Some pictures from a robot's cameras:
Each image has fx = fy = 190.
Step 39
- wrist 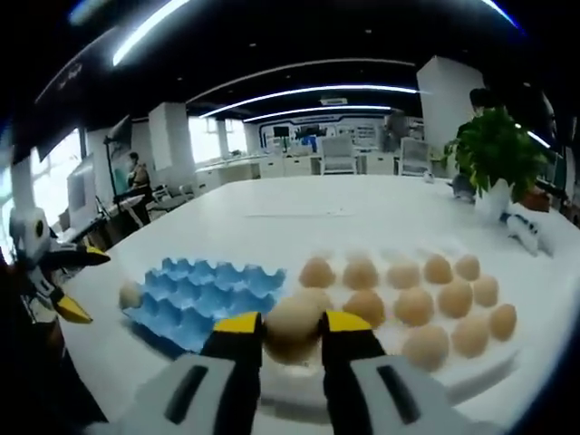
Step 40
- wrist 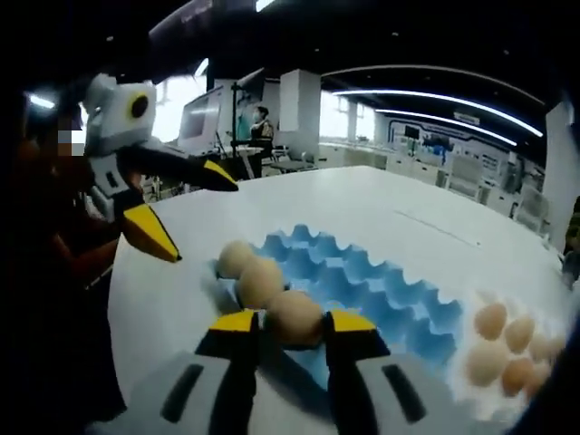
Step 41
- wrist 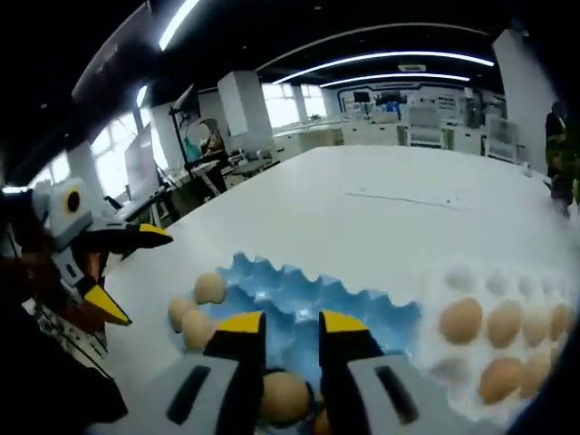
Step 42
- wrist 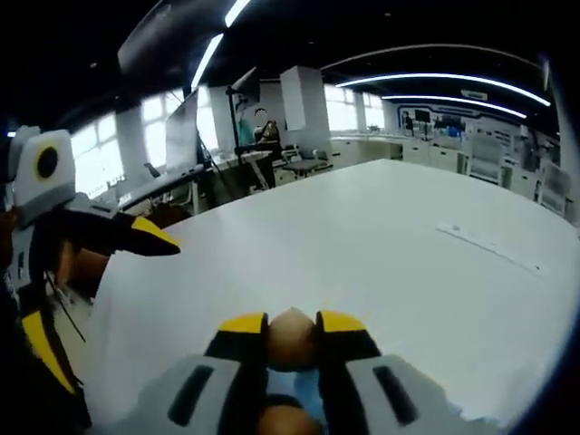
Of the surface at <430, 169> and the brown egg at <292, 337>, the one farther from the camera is the surface at <430, 169>.
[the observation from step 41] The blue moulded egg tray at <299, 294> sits 0.19m from the camera.
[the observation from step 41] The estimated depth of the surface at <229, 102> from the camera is 3.53m.
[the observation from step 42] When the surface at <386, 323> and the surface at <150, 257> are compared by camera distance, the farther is the surface at <150, 257>.
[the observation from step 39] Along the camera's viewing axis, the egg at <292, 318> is 0.11m out.
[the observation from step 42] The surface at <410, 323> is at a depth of 0.14m.
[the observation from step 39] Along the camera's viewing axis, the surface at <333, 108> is 5.53m out.
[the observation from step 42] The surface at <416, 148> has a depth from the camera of 1.90m.
